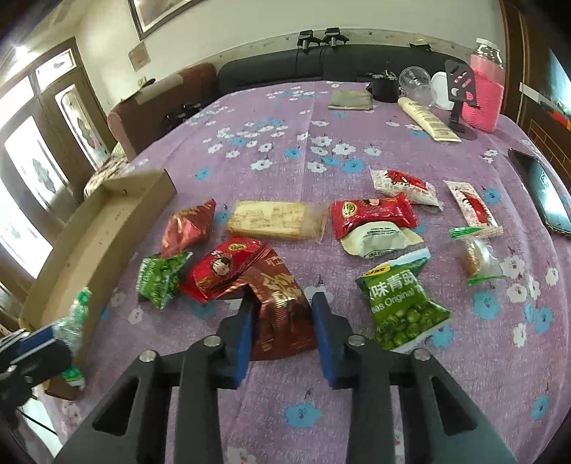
Prompt: Give me the depth of the red packet at <371, 214>.
A. 32.6 centimetres
B. 15.6 centimetres
Response: B

Prompt: What depth does the camera see the pale cracker pack at <275, 220> at?
A. 28.3 centimetres
B. 11.5 centimetres
C. 18.1 centimetres
Response: C

Prompt: Looking at this photo, what's the depth of the dark red foil snack bag at <282, 314>?
A. 6.2 centimetres
B. 10.6 centimetres
Response: B

Prompt: Camera-to-green pea bag at <403, 303> range?
A. 4.7 centimetres
B. 44.5 centimetres
C. 21.1 centimetres
D. 10.0 centimetres
Response: D

Prompt: Quick one: the tube at <427, 120> or the spot at <311, 105>, which is farther out from the camera?
A. the spot at <311, 105>
B. the tube at <427, 120>
Response: A

Prompt: Compute the depth difference, the spot at <358, 177> minus the spot at <202, 226>.
A. 2.2 centimetres
B. 6.6 centimetres
C. 1.3 centimetres
D. 3.9 centimetres
Response: D

